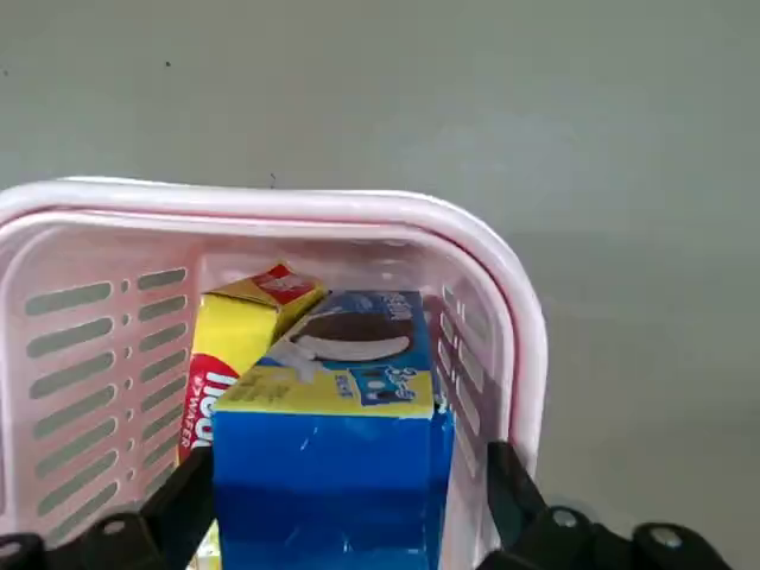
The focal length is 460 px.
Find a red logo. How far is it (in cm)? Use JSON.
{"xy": [204, 384], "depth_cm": 20.9}
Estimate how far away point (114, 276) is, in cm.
21.5
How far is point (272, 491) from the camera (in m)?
0.12
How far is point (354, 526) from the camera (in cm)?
12.3
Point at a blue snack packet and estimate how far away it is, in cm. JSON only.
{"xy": [337, 464], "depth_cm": 12.1}
